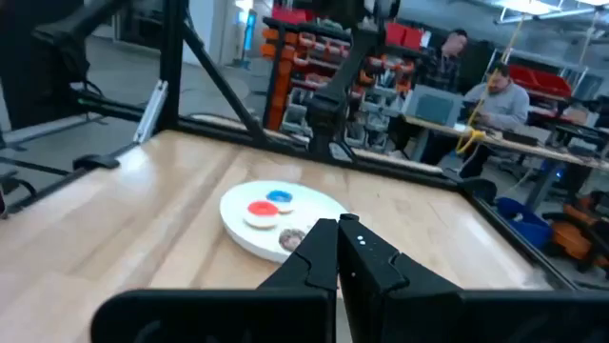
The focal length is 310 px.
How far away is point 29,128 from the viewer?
7.232 ft

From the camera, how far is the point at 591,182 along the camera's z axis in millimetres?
2619

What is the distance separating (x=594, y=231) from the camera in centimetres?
199.1

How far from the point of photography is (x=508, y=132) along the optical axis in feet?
6.953

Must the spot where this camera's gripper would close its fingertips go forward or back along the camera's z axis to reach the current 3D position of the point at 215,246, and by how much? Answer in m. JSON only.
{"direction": "forward", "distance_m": 0.261}

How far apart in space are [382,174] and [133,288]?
22.33 inches

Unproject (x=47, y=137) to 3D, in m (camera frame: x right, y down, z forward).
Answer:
(-1.863, -0.257, 2.198)

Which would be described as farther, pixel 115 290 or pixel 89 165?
pixel 89 165

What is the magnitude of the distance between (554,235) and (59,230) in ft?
8.920

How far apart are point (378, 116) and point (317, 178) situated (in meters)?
1.573

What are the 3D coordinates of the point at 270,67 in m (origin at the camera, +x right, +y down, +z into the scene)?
(-0.268, -0.798, 2.321)

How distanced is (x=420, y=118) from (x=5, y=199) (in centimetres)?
205.7

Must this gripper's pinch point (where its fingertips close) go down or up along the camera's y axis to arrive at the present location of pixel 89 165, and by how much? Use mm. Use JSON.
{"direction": "up", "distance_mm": 31}

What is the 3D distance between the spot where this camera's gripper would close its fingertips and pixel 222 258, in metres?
0.278

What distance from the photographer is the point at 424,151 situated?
2300mm

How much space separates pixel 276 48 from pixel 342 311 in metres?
2.213

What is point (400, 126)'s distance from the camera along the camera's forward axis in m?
2.162

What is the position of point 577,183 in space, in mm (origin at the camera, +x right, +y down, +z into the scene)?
(2448, 89, 2768)

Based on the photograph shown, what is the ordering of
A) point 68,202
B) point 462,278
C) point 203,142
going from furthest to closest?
point 203,142
point 462,278
point 68,202

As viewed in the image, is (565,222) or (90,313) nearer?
(90,313)

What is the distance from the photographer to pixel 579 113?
257.0 cm

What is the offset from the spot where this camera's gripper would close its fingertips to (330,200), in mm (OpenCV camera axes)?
(30, 26, 405)

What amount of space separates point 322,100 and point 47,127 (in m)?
2.572

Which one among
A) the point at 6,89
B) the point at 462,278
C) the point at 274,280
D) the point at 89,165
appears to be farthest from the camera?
the point at 6,89

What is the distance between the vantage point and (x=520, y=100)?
82.22 inches

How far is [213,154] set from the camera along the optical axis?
62.6 centimetres
